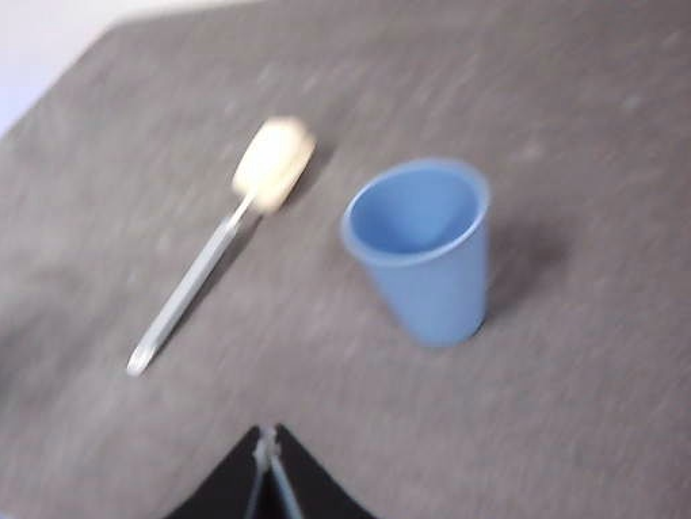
the cup fingertip range	30.4 cm.
